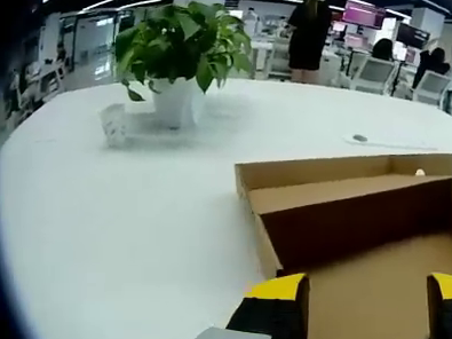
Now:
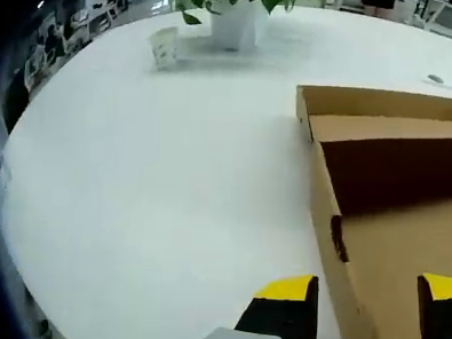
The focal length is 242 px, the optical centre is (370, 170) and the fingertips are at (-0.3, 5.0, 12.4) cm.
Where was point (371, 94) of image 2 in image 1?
[301, 164]
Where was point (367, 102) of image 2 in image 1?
[298, 172]
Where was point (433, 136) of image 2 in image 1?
[360, 193]
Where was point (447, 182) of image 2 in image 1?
[378, 231]
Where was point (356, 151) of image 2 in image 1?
[292, 218]
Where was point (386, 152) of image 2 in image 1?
[315, 214]
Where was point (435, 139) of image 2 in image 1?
[362, 195]
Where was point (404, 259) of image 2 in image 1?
[349, 304]
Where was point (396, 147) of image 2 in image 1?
[328, 208]
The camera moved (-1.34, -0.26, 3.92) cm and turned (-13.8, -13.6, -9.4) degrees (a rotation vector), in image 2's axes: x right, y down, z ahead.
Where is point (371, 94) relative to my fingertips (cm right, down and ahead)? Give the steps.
In image 1: (301, 164)
Lens distortion: small
Corrected for the turn = (301, 164) rotated by (13.8, 13.6, 9.4) degrees = (365, 99)
Shift in x = 365 - 371 = -6 px, too small to triangulate
Estimated depth ≈ 33.5 cm
Right of the camera ≈ 0.1 cm
Down from the camera ≈ -10.9 cm
Offset = (right, down, depth) - fingertips = (0.1, -10.9, 33.5) - (-0.3, 5.0, 12.4) = (0.4, -15.9, 21.1) cm
Between the fingers? no
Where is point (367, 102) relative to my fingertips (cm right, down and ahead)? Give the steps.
In image 1: (298, 172)
Lens distortion: small
Corrected for the turn = (298, 172) rotated by (13.8, 13.6, 9.4) degrees = (362, 107)
Shift in x = 362 - 367 = -5 px, too small to triangulate
Estimated depth ≈ 34.0 cm
Right of the camera ≈ -0.4 cm
Down from the camera ≈ -9.8 cm
Offset = (right, down, depth) - fingertips = (-0.4, -9.8, 34.0) - (-0.3, 5.0, 12.4) = (-0.1, -14.8, 21.6) cm
Between the fingers? no
